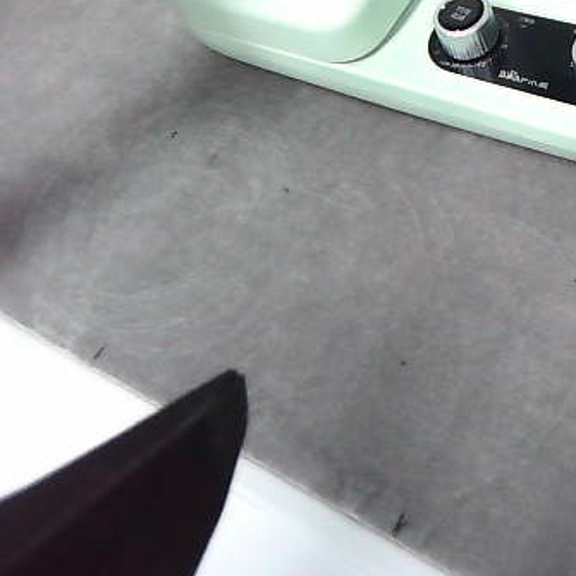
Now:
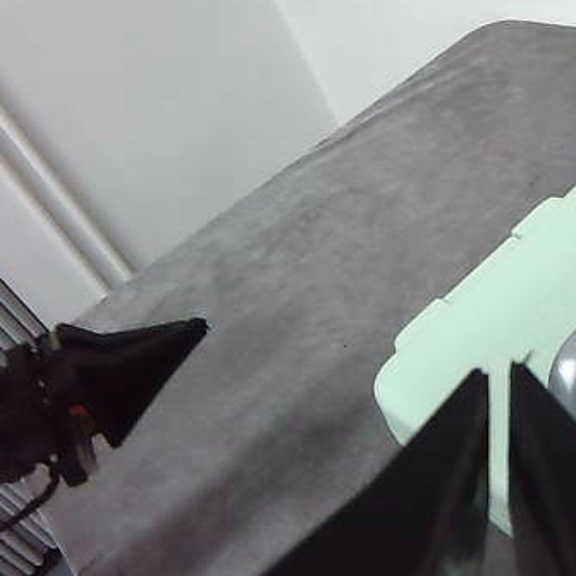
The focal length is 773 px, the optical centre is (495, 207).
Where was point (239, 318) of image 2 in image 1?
out of view
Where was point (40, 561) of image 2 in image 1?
out of view
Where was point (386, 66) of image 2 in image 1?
out of view
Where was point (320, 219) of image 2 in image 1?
out of view
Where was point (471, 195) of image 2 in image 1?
out of view
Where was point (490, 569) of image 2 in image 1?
[314, 127]
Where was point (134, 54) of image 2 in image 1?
out of view
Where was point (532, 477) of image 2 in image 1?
on the gripper
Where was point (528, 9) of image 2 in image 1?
out of view
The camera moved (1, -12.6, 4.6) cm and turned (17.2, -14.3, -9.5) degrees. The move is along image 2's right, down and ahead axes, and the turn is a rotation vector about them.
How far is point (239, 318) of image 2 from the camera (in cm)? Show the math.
In image 1: out of view, so can't triangulate
Depth by eye ≈ 75.8 cm
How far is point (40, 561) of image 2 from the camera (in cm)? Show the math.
In image 1: out of view, so can't triangulate
Depth by eye ≈ 161.9 cm
